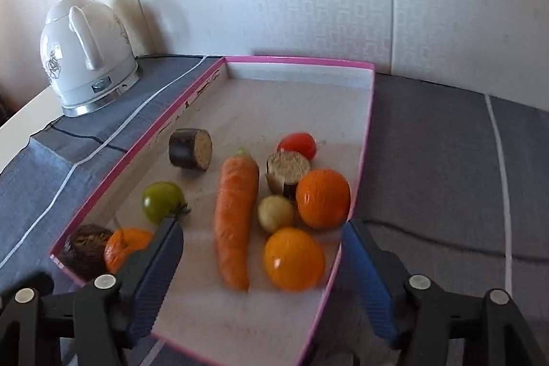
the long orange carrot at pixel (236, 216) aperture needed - 2.5 cm
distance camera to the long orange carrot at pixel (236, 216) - 18.5 cm
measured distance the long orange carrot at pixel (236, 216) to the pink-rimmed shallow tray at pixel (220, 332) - 7.5 cm
